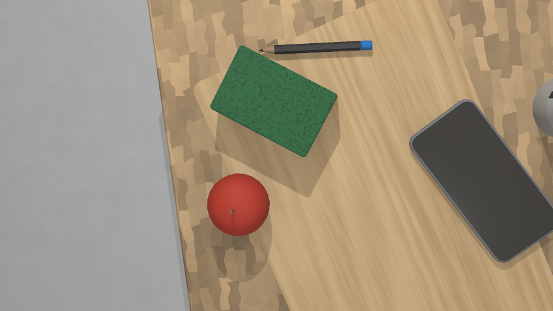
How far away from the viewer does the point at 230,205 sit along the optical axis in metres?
0.54

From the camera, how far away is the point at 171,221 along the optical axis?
4.513 ft

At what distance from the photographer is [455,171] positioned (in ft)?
1.85

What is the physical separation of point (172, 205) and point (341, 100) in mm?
869

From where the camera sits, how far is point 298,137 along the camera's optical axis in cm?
54.6

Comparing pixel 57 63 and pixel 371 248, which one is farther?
pixel 57 63

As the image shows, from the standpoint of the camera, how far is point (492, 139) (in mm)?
557

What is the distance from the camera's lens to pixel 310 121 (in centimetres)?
54.3

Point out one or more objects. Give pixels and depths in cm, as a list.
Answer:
- sponge (273, 101): 54.5 cm
- pencil (319, 47): 56.6 cm
- phone (484, 181): 56.1 cm

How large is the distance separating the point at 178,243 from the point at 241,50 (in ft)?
2.99

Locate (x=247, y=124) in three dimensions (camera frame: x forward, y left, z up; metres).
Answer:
(0.550, 0.027, 0.029)

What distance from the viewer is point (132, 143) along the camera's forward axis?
1368 mm

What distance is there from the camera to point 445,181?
1.854 ft

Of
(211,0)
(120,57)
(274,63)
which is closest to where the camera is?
(274,63)

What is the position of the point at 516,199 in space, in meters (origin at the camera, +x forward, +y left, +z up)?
(0.559, -0.229, -0.041)

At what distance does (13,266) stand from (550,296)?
4.123 ft

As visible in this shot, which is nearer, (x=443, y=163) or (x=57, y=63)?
(x=443, y=163)

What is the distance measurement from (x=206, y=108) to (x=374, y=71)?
0.17 meters
